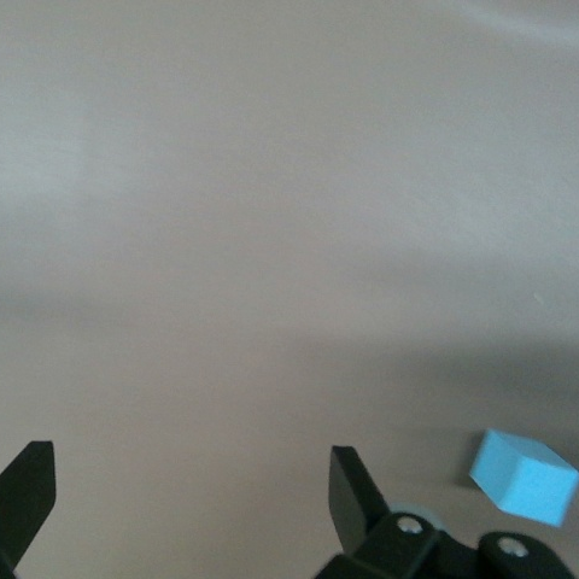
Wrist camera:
- the blue block depth from viewpoint: 0.44 metres
- horizontal and vertical end effector correction for the blue block: right by 0.30 metres, down by 0.14 metres
